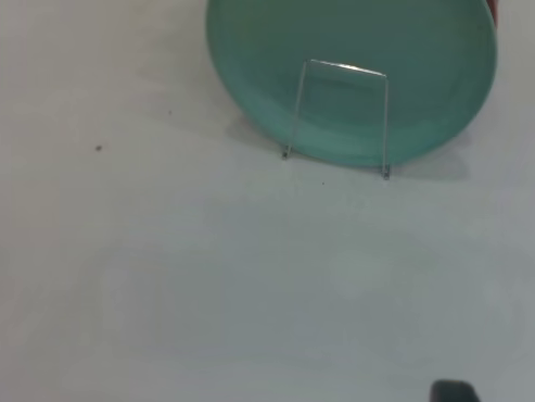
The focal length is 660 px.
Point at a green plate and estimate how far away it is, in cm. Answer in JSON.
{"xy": [349, 32], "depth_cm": 50.6}
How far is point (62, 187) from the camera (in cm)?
51.3
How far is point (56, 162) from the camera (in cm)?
52.4
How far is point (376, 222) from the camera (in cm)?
51.6
